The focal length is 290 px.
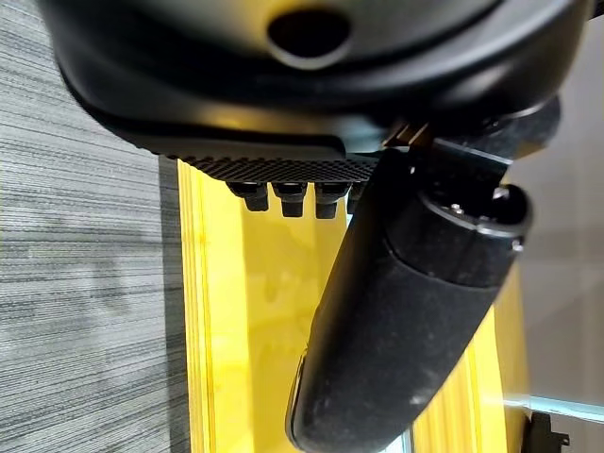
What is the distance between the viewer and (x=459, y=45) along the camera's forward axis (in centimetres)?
4.0

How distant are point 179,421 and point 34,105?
67.5 cm

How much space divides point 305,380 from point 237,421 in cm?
51.2

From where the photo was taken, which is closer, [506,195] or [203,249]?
[506,195]

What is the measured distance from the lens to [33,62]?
0.50 m

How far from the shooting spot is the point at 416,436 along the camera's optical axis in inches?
10.23

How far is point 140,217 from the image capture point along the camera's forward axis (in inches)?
24.06

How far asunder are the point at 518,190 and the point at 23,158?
68.9cm

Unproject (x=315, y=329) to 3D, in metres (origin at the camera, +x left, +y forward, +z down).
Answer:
(0.000, 0.090, 0.029)

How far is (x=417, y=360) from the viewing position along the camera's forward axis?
2.95 inches

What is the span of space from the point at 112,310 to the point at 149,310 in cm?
6.7

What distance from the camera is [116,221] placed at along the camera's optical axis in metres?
0.58

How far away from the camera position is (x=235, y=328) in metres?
0.52

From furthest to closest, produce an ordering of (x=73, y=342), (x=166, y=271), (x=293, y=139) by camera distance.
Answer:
(x=166, y=271) → (x=73, y=342) → (x=293, y=139)

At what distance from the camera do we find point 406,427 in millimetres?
88

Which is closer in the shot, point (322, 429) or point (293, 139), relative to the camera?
point (293, 139)

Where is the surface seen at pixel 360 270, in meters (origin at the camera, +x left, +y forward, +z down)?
(-0.011, 0.067, 0.008)

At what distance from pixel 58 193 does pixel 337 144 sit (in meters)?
0.65

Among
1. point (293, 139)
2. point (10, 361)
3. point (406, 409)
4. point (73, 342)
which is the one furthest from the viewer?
point (73, 342)

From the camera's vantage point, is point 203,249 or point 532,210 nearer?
point 532,210

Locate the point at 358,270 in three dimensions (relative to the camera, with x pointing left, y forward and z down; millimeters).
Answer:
(-10, 68, 8)

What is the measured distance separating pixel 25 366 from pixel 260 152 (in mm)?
636

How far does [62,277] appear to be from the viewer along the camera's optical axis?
0.50 metres
